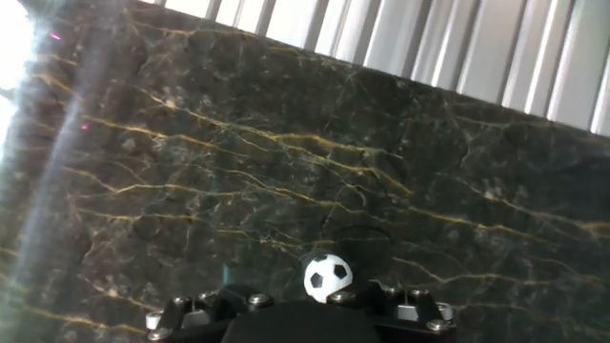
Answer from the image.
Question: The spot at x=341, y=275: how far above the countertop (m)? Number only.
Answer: 0.032

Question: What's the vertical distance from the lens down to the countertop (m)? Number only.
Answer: 0.332

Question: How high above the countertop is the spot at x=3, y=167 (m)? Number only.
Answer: 0.000

